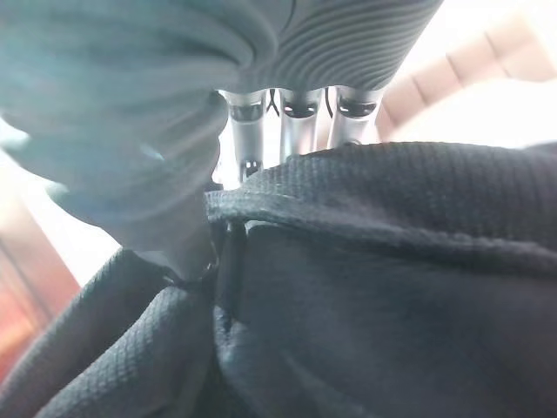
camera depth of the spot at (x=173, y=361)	73 millimetres
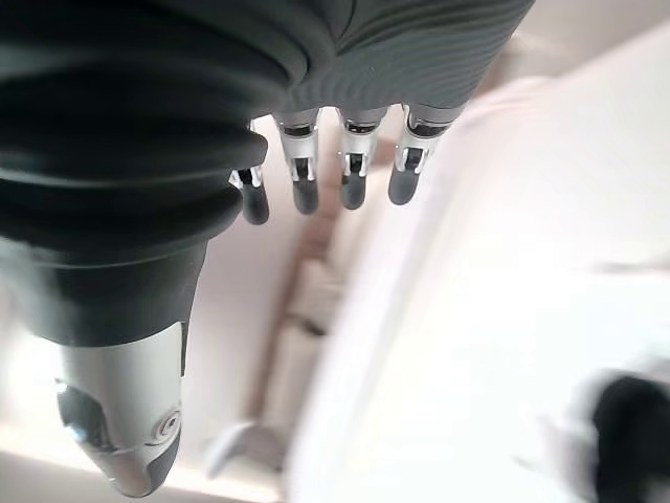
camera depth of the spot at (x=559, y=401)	359 millimetres
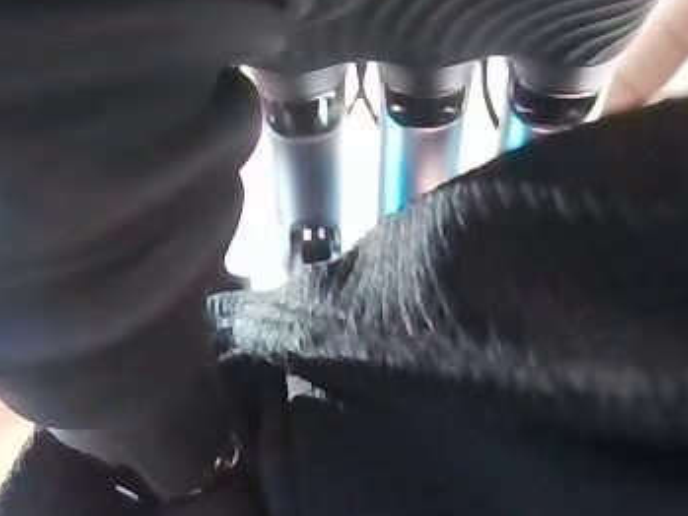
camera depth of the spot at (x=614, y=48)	112 millimetres
